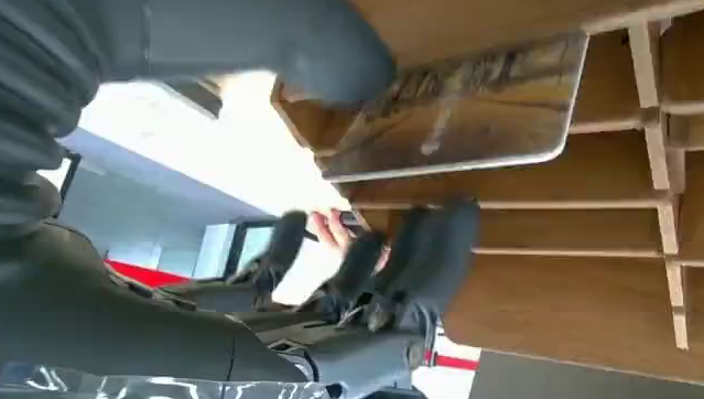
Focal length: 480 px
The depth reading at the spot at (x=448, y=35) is 4.8 inches.
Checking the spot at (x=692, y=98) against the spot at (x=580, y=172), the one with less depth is the spot at (x=692, y=98).
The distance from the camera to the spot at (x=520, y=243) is 6.4 inches.
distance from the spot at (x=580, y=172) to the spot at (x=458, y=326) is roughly 4.2 inches
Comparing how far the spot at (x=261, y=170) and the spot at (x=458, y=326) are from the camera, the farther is the spot at (x=261, y=170).
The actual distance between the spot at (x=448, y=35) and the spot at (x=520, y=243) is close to 3.1 inches.
